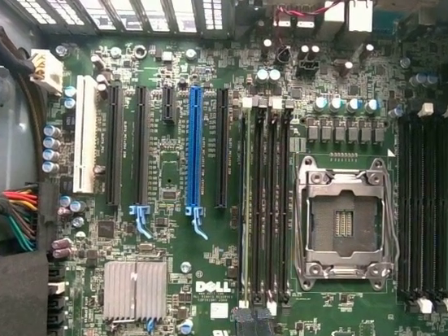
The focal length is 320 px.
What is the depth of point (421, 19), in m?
0.23
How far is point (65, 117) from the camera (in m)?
0.24
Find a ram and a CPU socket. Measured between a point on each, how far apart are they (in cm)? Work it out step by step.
Ram: at (245, 203), depth ≈ 24.4 cm
CPU socket: at (345, 220), depth ≈ 25.2 cm
Offset across the image ≈ 8.0 cm
Depth offset = 25.2 - 24.4 = 0.8 cm
Straight-line distance = √(offset across the image² + depth offset²) = √(8.0² + 0.8²) = 8.0 cm
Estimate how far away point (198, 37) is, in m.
0.25
